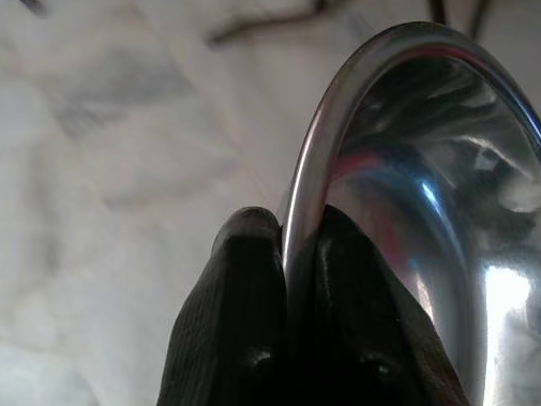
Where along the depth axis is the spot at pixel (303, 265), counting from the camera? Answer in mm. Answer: 75 mm
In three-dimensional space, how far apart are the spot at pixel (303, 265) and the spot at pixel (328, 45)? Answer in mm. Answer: 863 mm
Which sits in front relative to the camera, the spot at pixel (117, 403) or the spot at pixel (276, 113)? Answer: the spot at pixel (117, 403)
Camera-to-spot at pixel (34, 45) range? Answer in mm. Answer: 870 mm
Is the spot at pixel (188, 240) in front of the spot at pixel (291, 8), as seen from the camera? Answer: yes
